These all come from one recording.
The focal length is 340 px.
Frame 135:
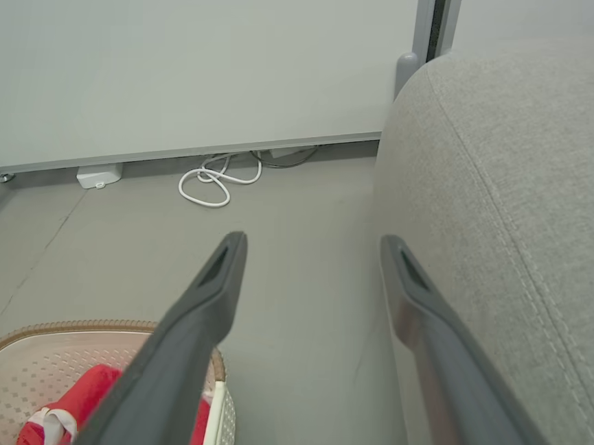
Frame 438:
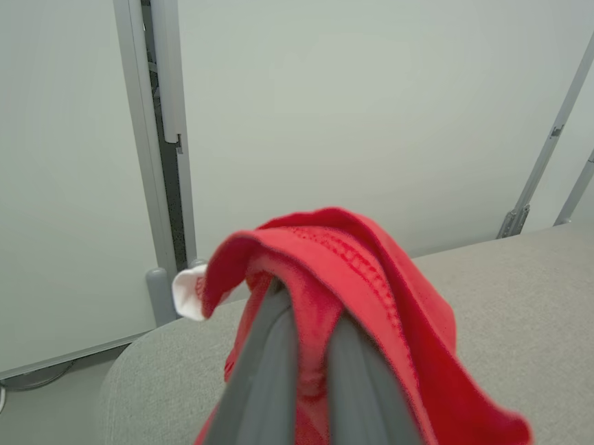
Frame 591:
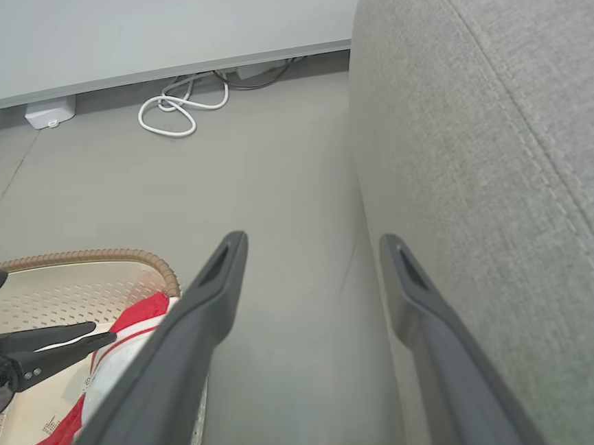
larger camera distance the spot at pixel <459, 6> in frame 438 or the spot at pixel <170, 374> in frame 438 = spot at pixel <459, 6> in frame 438
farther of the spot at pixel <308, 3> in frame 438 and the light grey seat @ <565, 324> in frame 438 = spot at pixel <308, 3> in frame 438
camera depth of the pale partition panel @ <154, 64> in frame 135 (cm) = 61.8
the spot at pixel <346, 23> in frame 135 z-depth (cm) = 56.7
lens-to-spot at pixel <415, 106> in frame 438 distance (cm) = 69.3
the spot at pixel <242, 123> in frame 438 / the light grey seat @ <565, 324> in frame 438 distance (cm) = 56.1
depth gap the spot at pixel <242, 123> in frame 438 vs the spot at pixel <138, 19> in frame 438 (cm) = 11.9
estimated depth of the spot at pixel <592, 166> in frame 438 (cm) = 90.3
